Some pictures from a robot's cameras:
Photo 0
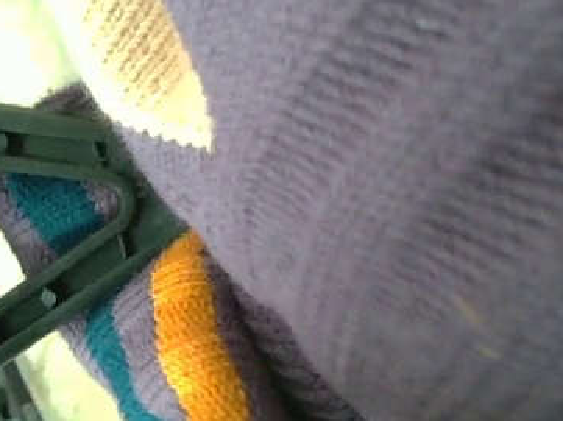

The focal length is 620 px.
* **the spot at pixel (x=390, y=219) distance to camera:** 5.7 cm
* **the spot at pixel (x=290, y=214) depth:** 6.5 cm
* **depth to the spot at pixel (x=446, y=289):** 5.7 cm
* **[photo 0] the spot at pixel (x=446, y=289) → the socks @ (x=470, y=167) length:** 1.2 cm
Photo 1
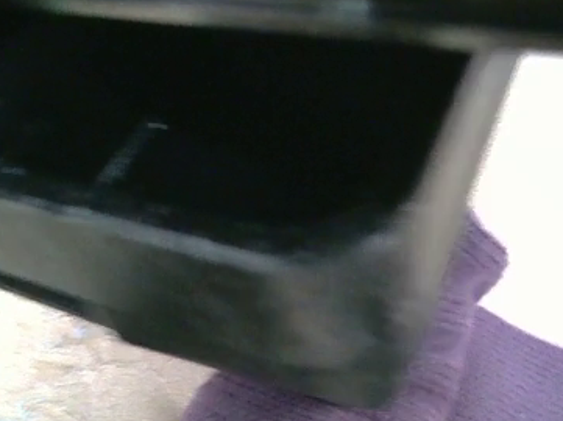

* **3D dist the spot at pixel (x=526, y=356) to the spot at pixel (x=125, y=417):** 9.3 cm
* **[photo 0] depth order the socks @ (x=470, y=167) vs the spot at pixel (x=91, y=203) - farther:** The spot at pixel (x=91, y=203)
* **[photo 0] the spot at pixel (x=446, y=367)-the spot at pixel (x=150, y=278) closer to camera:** The spot at pixel (x=446, y=367)
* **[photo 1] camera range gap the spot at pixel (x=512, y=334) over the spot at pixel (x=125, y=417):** 2.3 cm
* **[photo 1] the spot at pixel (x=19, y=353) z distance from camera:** 12.7 cm
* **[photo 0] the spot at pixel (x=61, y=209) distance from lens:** 10.5 cm
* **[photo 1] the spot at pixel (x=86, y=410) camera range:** 12.4 cm
